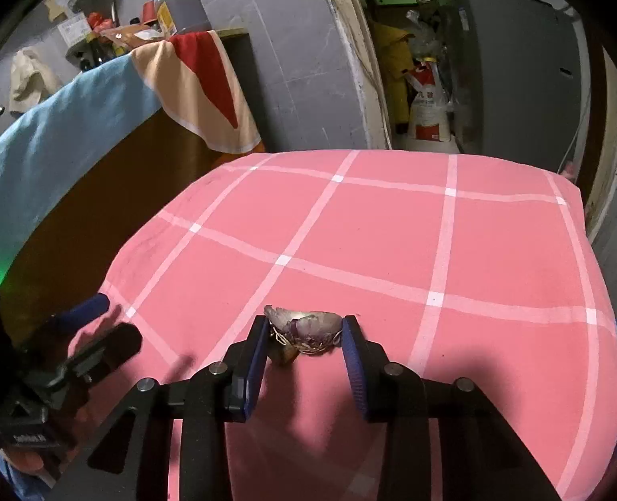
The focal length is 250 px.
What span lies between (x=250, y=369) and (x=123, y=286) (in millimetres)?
194

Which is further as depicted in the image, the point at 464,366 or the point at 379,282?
the point at 379,282

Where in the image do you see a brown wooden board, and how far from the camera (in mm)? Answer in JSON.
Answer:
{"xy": [104, 183], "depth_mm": 223}

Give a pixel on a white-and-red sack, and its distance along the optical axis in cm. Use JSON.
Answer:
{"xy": [428, 111], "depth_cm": 109.5}

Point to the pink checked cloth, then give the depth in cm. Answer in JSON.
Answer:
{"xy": [384, 239], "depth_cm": 16.3}

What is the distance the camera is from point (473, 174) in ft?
0.591

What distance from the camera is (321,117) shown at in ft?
1.747

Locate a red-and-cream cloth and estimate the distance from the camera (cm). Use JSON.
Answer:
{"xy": [208, 84], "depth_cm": 33.2}

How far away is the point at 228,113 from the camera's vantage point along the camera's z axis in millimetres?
395

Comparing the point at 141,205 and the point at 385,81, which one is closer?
the point at 141,205

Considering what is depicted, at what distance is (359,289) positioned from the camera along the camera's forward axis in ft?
0.465

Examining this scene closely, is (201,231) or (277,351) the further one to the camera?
(201,231)

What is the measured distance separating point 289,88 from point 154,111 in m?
0.339

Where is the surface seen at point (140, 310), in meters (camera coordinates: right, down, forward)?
(-0.143, 0.050, 0.170)

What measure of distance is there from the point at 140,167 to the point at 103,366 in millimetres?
297

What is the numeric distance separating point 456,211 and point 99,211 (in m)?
0.380

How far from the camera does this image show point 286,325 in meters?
0.109

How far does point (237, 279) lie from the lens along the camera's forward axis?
17.3 centimetres

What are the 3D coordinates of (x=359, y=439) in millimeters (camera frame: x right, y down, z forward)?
(23, 82, 82)

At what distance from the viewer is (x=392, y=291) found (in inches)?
5.29

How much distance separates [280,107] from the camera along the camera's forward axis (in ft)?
1.759

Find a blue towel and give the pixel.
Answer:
(64, 128)
